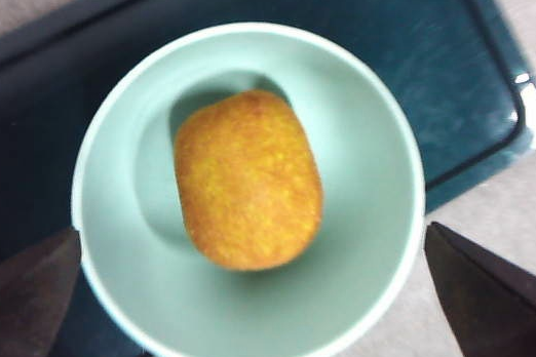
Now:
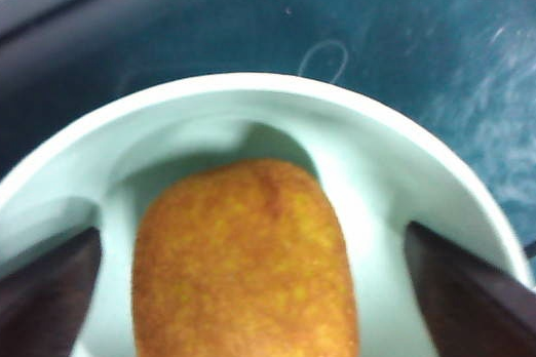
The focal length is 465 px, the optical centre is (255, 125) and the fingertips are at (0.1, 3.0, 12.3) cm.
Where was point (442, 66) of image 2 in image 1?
[378, 48]
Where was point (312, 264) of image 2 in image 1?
[285, 140]
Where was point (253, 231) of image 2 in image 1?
[247, 123]
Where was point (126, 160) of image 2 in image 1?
[165, 98]
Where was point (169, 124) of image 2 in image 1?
[191, 70]
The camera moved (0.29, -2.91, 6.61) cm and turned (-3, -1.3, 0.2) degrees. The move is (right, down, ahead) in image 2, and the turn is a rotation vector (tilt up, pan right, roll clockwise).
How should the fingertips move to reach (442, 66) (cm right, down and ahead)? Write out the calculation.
Match in image 1: (378, 48)
Lens distortion: small
With the camera's turn undone = (378, 48) rotated by (3, 1.3, -0.2) degrees = (390, 22)
Disparity in x = 390 - 442 = -52 px
Pixels from centre = 390 - 255 = 135 px
Depth = (focal length · move right - pixels from centre · move ahead) / disparity = (465 · 0.29 - 135 · 6.61) / (-52) = (134.85 - 892.35) / (-52) = -757.5 / (-52) = 14.6 cm
Right of the camera = (x - centre x) · depth / focal length = (442 - 255) · 14.6 / 465 = 5.9 cm
Down from the camera = (y - centre y) · depth / focal length = (66 - 125) · 14.6 / 465 = -1.9 cm
Offset = (right, down, depth) - fingertips = (5.9, -1.9, 14.6) - (0.1, 3.0, 12.3) = (5.8, -4.9, 2.3) cm
Would the fingertips close on that exact spot? no
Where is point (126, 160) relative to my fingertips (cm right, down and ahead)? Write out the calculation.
Match in image 1: (165, 98)
Lens distortion: small
With the camera's turn undone = (165, 98) rotated by (3, 1.3, -0.2) degrees = (175, 74)
Disparity in y = 74 - 160 = -86 px
Pixels from centre = 74 - 125 = -51 px
Depth = (focal length · move down - pixels from centre · move ahead) / disparity = (465 · (-2.91) - (-51) · 6.61) / (-86) = (-1353.15 - (-337.11)) / (-86) = -1016.04 / (-86) = 11.8 cm
Right of the camera = (x - centre x) · depth / focal length = (126 - 255) · 11.8 / 465 = -3.3 cm
Down from the camera = (y - centre y) · depth / focal length = (160 - 125) · 11.8 / 465 = 0.9 cm
Offset = (right, down, depth) - fingertips = (-3.3, 0.9, 11.8) - (0.1, 3.0, 12.3) = (-3.4, -2.1, -0.5) cm
Would the fingertips close on that exact spot? no
